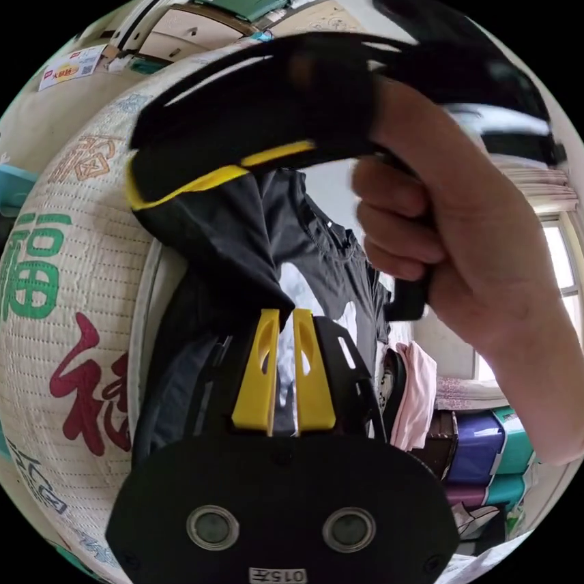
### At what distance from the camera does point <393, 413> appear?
Point <393, 413> sits about 20.8 inches away.

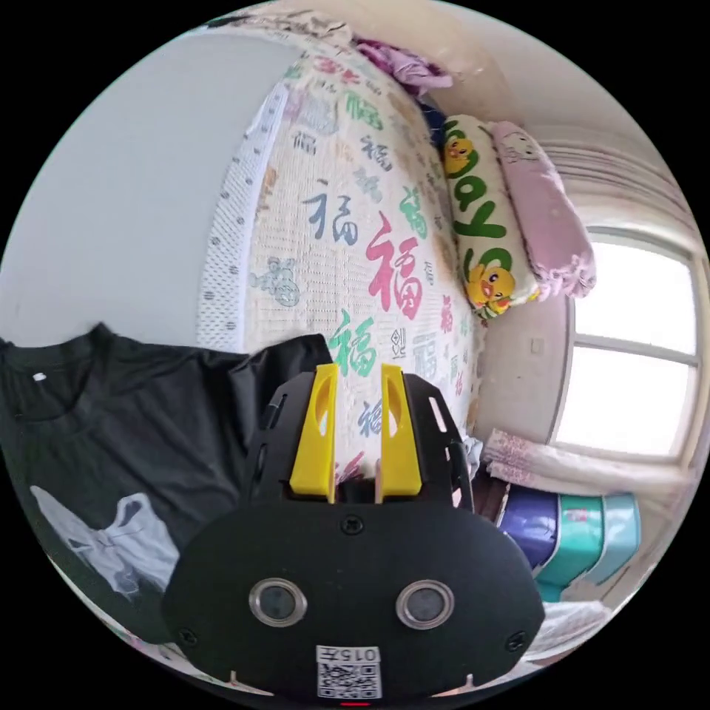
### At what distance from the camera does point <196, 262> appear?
Point <196, 262> sits about 7.0 inches away.

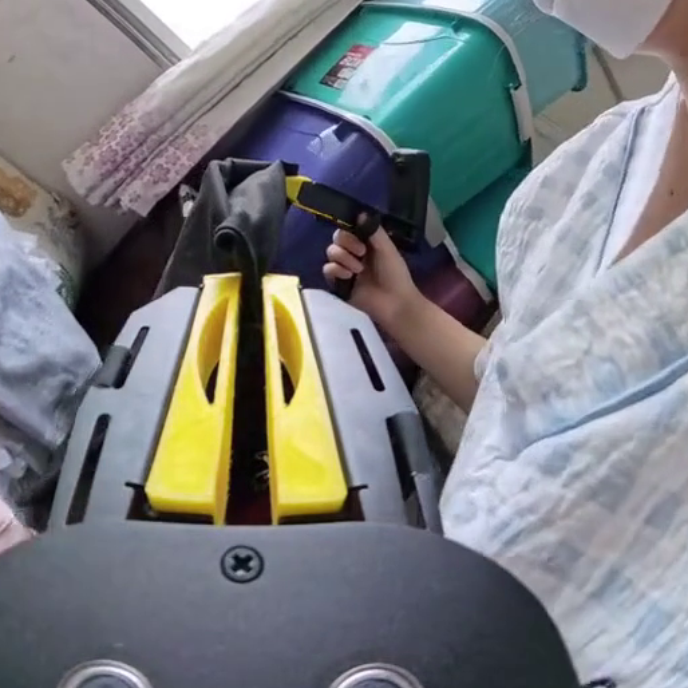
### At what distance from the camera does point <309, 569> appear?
Point <309, 569> sits about 2.1 inches away.

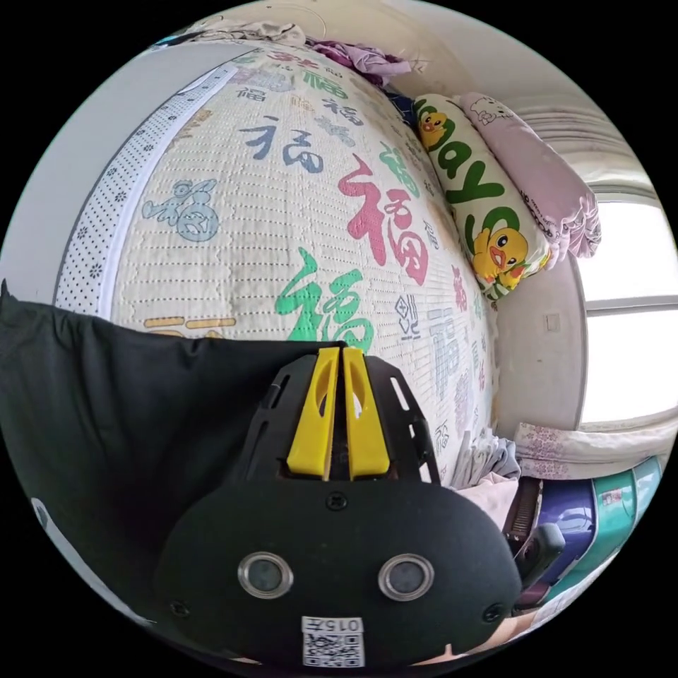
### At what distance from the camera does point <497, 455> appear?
Point <497, 455> sits about 16.3 inches away.

